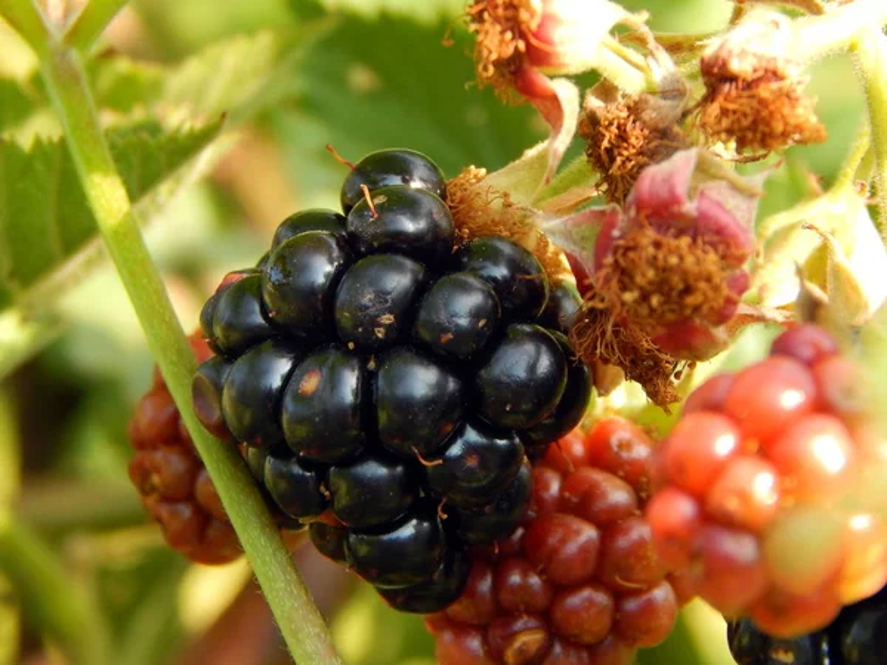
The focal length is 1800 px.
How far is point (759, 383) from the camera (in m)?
0.081
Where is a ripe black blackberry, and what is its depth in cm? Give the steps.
Location: (393, 377)
Endpoints: (354, 169), (442, 603)
Apparent size = sqrt((442 - 354)^2 + (603 - 169)^2) = 443 px
True size: about 2.3 cm
Depth = focal length * true size / apparent size = 1800 * 2.3 / 443 = 9.3 cm
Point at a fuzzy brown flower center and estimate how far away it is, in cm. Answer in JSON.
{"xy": [664, 280], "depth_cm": 8.8}
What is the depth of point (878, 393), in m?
0.080
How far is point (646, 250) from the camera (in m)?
0.088
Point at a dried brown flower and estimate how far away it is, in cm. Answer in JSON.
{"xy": [757, 89], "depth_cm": 8.9}
